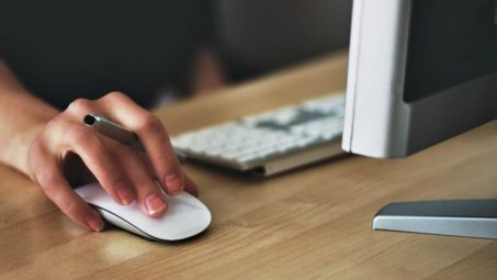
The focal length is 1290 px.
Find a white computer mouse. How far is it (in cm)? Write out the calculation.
Position in the image: (146, 226)
Edge pixels: (75, 190), (210, 223)
Size in the image = √((210 - 75)² + (223 - 190)²) = 139 px
True size ≈ 11.2 cm
Distance = focal length × true size / size in the image = 1290 × 11.2 / 139 = 103.9 cm
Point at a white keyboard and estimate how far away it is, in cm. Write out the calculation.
Position in the image: (271, 137)
Edge pixels: (174, 148), (341, 126)
Size in the image = √((341 - 174)² + (148 - 126)²) = 168 px
True size ≈ 16.1 cm
Distance = focal length × true size / size in the image = 1290 × 16.1 / 168 = 123.6 cm
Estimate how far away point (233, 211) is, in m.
1.104
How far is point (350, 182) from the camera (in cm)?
116.7
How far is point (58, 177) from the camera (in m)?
1.084
